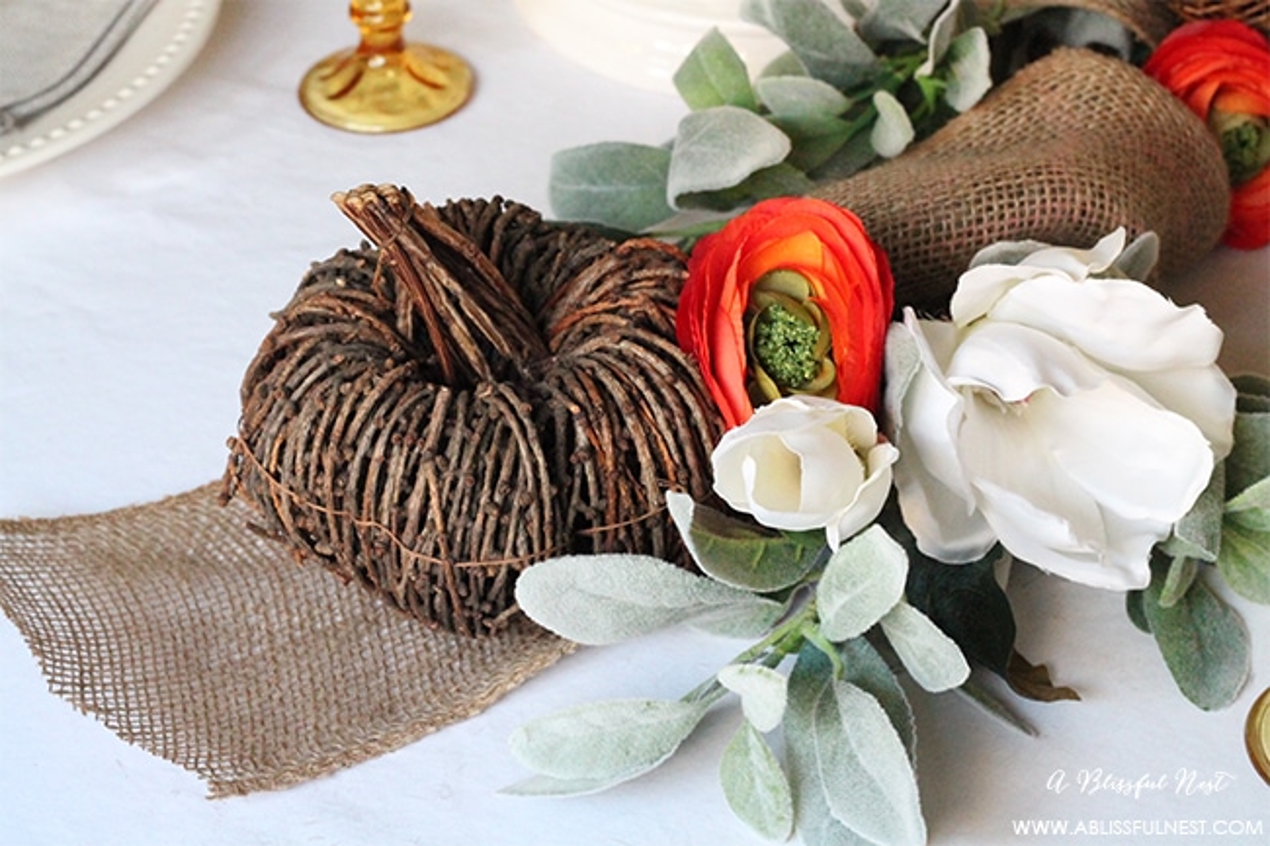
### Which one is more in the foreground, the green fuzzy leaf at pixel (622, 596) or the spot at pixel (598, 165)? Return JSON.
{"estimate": "green fuzzy leaf at pixel (622, 596)"}

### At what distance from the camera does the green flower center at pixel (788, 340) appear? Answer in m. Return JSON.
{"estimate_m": 0.813}

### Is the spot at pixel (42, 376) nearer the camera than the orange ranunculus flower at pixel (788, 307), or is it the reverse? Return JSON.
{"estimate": "orange ranunculus flower at pixel (788, 307)"}

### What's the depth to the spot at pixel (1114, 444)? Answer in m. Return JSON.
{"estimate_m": 0.790}

